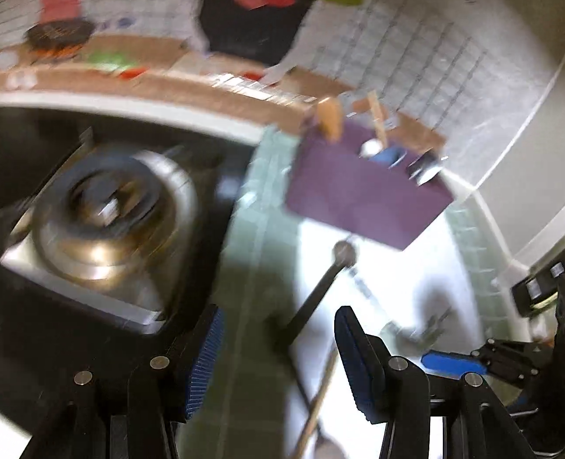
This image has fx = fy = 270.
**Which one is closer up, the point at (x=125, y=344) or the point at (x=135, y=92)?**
the point at (x=125, y=344)

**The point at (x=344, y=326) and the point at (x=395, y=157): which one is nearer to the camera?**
the point at (x=344, y=326)

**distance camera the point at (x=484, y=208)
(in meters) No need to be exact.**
0.45 metres

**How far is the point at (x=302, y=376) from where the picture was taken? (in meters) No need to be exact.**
0.20 metres

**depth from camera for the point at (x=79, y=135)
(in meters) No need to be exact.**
0.28 metres

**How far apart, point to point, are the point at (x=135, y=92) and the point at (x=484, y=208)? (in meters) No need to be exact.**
0.71 metres

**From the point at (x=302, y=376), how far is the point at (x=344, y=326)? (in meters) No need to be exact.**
0.13 metres

